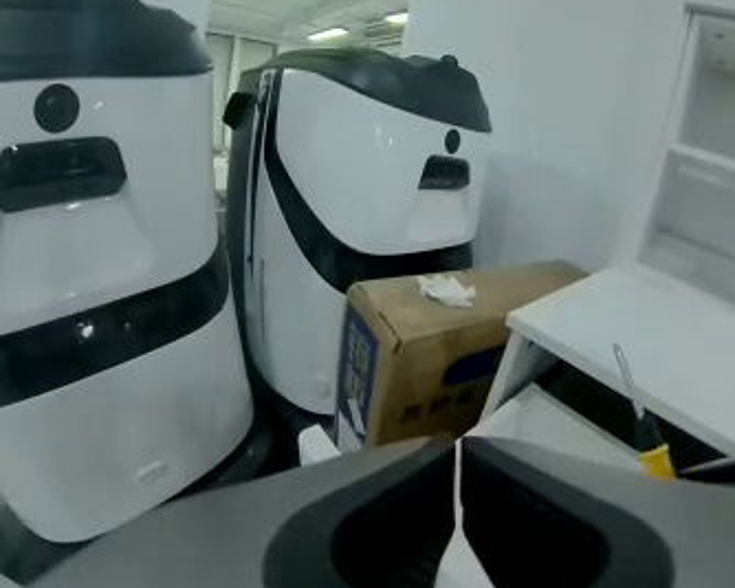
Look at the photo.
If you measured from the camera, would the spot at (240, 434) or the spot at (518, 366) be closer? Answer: the spot at (518, 366)
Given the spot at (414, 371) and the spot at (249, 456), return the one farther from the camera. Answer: the spot at (249, 456)
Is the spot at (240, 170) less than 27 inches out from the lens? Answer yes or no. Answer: no
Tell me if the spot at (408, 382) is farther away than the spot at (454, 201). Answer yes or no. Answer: no
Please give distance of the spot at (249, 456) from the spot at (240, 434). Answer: roughly 2.7 inches
